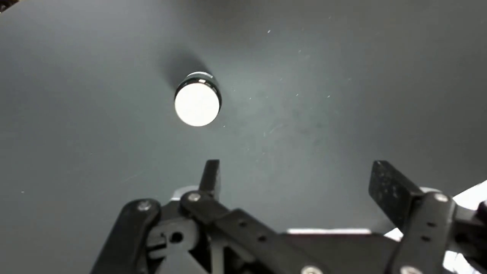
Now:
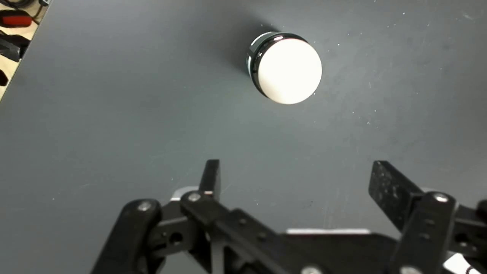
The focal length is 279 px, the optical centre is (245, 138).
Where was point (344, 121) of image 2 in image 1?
[240, 155]
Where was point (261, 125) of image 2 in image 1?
[177, 137]
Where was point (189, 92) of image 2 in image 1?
[129, 92]
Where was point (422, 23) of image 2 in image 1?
[308, 105]
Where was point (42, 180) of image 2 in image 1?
out of view
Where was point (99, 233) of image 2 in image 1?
[3, 182]
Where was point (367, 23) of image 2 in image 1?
[273, 92]
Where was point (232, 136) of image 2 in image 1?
[152, 137]
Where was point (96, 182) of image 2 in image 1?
[19, 136]
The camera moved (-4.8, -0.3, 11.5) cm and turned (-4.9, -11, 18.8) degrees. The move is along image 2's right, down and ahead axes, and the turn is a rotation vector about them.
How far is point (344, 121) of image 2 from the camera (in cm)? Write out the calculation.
Match in image 1: (240, 155)
Lens distortion: small
Corrected for the turn = (240, 155) rotated by (4.9, 11, -18.8) degrees = (295, 123)
Shift in x = 295 - 344 = -49 px
Pixels from centre = 295 - 245 = 50 px
Depth = (focal length * move right - pixels from centre * move ahead) / shift = (279 * (-4.8) - 50 * 11.5) / (-49) = (-1339.2 - 575) / (-49) = -1914.2 / (-49) = 39.1 cm
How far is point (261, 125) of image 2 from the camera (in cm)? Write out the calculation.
Match in image 1: (177, 137)
Lens distortion: small
Corrected for the turn = (177, 137) rotated by (4.9, 11, -18.8) degrees = (230, 127)
Shift in x = 230 - 261 = -31 px
Pixels from centre = 230 - 245 = -15 px
Depth = (focal length * move right - pixels from centre * move ahead) / shift = (279 * (-4.8) - (-15) * 11.5) / (-31) = (-1339.2 - (-172.5)) / (-31) = -1166.7 / (-31) = 37.6 cm
